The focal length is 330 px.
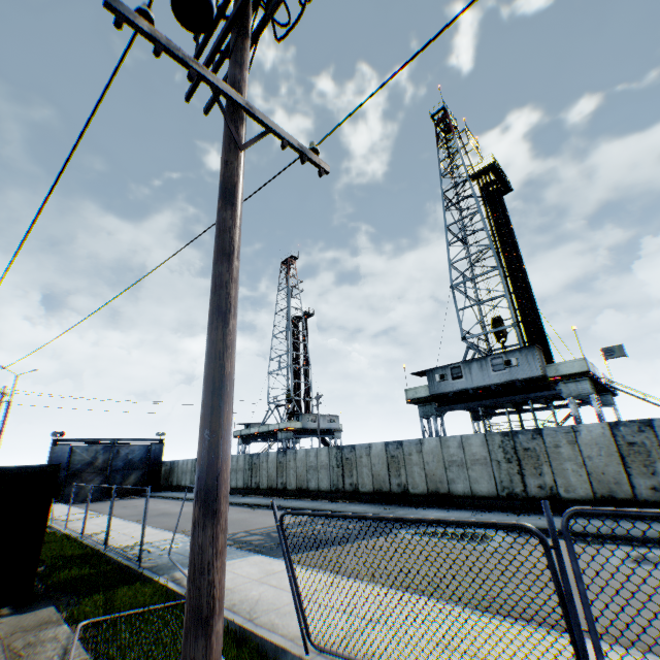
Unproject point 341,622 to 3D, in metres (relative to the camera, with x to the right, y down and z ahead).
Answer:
(0.21, 5.23, 5.90)

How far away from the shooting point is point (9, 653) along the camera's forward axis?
555cm

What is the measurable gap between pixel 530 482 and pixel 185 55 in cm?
1808

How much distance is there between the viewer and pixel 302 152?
373 cm

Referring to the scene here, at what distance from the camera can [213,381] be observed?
2.25 metres

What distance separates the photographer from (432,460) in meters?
18.0

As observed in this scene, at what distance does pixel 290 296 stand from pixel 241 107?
166 ft

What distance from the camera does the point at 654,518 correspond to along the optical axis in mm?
2838

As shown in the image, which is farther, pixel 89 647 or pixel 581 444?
pixel 581 444

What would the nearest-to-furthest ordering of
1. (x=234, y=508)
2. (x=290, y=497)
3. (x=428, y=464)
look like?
(x=428, y=464) < (x=234, y=508) < (x=290, y=497)

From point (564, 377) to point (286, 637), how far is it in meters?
19.3

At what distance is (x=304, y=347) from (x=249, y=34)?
4971cm

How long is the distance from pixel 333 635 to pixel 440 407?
64.2 feet

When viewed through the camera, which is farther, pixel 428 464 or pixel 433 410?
pixel 433 410

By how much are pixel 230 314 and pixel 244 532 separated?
15.8 m

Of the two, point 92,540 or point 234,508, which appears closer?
point 92,540

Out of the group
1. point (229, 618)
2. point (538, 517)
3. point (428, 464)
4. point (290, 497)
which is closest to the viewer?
point (229, 618)

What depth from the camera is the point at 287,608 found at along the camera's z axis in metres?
6.56

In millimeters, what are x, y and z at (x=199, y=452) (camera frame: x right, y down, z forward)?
(-833, 780, 2107)

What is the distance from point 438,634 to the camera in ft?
17.4

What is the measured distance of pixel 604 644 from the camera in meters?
4.81

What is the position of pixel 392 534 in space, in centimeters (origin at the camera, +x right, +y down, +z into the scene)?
(243, 796, 1284)

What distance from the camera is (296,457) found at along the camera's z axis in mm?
25609
